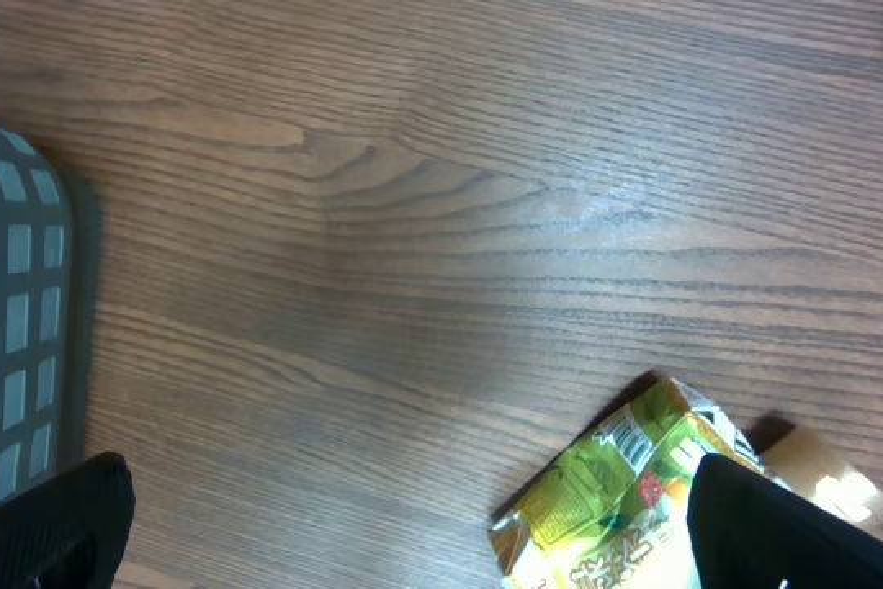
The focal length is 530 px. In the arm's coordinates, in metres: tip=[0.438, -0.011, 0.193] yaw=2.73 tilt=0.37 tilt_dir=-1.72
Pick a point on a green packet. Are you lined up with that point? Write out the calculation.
Green packet: at (589, 534)
Going straight down, the gripper lands at: (435, 320)
Gap right in the picture ~ 0.077 m
Gap up in the picture ~ -0.097 m
Picture right, in the arm's axes = (cos(yaw), sin(yaw)) = (cos(2.73), sin(2.73)) = (-0.916, 0.400)
Picture up, in the arm's axes = (-sin(yaw), cos(yaw)) = (-0.400, -0.916)
Move = gap right * picture right + gap up * picture up = 0.077 * (-0.916, 0.400) + (-0.097) * (-0.400, -0.916) = (-0.032, 0.120) m
Goal = tip + move = (0.438, -0.011) + (-0.032, 0.120) = (0.406, 0.109) m
Distance to move = sqrt((-0.032)**2 + 0.120**2) = 0.124 m
Lined up (within 0.02 m)? 0.124 >= 0.02, so no
